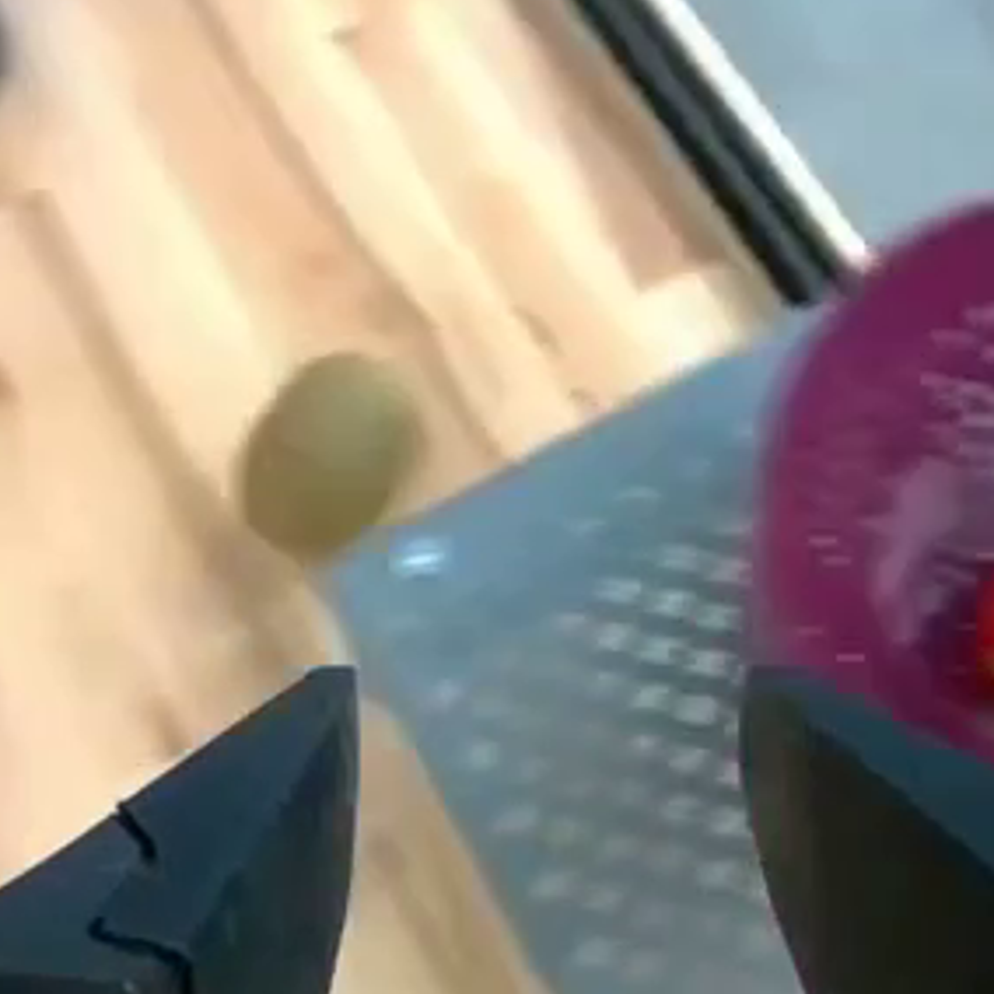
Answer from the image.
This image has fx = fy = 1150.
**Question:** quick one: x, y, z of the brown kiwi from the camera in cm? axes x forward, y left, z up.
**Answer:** (36.8, 4.1, 2.9)

